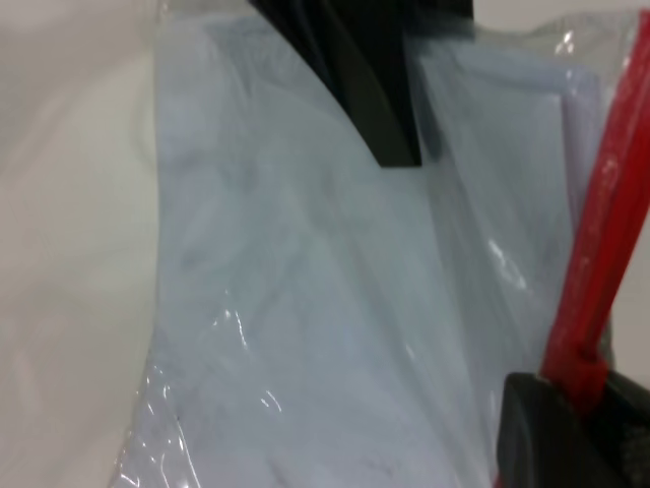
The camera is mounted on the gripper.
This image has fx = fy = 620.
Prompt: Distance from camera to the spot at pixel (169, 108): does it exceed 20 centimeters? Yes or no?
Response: Yes

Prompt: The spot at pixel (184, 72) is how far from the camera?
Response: 34.9 centimeters

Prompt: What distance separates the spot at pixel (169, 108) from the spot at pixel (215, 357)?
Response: 14.3 centimeters

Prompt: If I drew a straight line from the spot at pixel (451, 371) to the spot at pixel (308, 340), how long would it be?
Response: 6.7 centimeters

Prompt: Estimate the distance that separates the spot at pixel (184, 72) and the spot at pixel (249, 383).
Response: 17.7 centimeters

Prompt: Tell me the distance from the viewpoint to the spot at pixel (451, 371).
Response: 27.3 centimeters

